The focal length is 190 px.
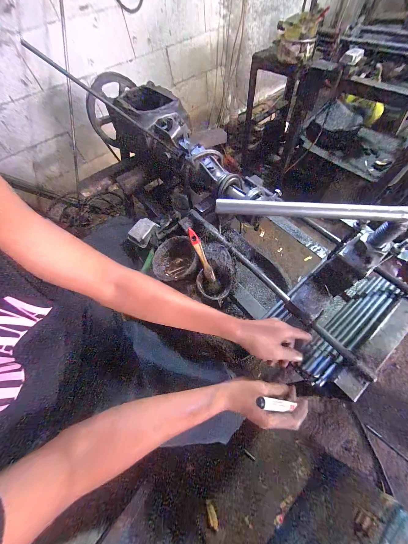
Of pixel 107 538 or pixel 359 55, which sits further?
pixel 359 55

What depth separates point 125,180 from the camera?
0.705 m

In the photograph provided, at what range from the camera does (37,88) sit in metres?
1.094

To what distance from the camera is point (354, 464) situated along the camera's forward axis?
2.381 feet

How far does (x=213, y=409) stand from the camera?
0.325m

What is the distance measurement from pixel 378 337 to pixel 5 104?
192.0 centimetres

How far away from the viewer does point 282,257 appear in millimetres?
1240

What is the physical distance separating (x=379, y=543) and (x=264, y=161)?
6.252 feet

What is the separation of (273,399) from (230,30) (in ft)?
7.397

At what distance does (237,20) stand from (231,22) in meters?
0.042

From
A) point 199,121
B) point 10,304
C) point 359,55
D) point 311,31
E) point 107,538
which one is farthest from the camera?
point 199,121

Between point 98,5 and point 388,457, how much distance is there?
2.621m

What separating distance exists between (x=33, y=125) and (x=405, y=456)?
2524 millimetres

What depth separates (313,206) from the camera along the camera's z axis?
0.788 ft

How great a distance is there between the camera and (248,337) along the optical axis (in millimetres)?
322

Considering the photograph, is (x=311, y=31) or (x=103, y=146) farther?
(x=103, y=146)

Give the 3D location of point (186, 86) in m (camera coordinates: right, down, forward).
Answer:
(-0.134, -1.507, 1.552)

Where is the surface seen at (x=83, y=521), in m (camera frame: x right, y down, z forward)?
(-0.293, 0.614, 0.487)

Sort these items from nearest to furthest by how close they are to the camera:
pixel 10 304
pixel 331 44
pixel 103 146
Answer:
pixel 10 304 < pixel 331 44 < pixel 103 146

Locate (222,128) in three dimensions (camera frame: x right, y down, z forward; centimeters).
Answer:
(19.9, -143.8, 189.8)

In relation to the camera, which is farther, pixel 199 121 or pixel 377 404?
pixel 199 121

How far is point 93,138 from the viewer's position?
129.6 centimetres

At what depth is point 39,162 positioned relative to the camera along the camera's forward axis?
132.0cm
